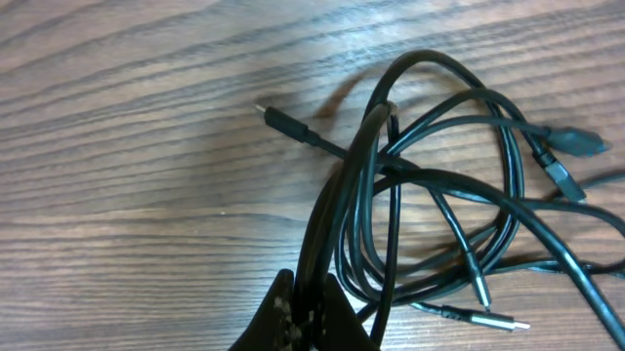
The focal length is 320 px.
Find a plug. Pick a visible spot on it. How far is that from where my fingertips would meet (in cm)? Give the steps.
Where the fingertips would meet: at (310, 288), depth: about 9.5 cm
Plug: at (576, 141), depth: about 17.3 cm
Forward = object depth - fingertip depth = 17.3 - 9.5 = 7.8 cm
Right of the fingertips: about 14.6 cm
Down from the fingertips: about -5.3 cm
Straight-line distance = sqrt(forward^2 + right^2 + down^2) = sqrt(7.8^2 + 14.6^2 + (-5.3)^2) = 17.4 cm
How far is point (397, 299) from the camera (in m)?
0.194
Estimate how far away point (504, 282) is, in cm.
20.2
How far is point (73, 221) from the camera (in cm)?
17.6
